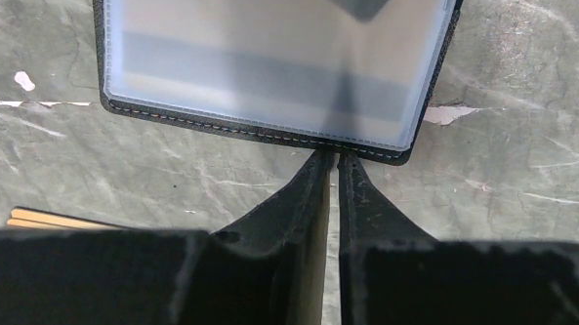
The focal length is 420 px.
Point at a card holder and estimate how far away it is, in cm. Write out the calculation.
Pixel: (267, 46)
Edges: (94, 16), (457, 20)
Size in pixels = √((457 − 94)² + (20 − 16)²) = 363 px
Physical size ≈ 10.5 cm
Depth = focal length × physical size ÷ size in pixels = 420 × 10.5 ÷ 363 = 12.1 cm
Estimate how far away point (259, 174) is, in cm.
15.7
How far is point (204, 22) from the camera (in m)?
0.120
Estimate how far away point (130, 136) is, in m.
0.150
